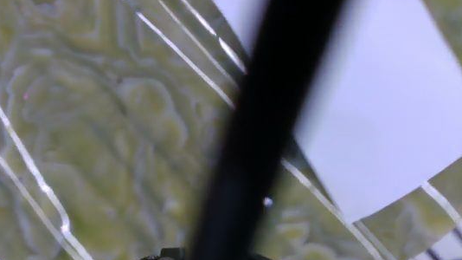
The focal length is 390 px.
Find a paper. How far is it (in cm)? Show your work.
Pixel: (386, 130)
Opposite edges: (299, 143), (451, 52)
Size in the image = sqrt((451 - 299)^2 + (143 - 52)^2) = 177 px
Real size ≈ 20.7 cm
Depth = focal length * real size / size in the image = 390 * 20.7 / 177 = 45.6 cm
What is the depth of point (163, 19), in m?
0.435
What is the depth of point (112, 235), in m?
0.439
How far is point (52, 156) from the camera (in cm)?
43.4
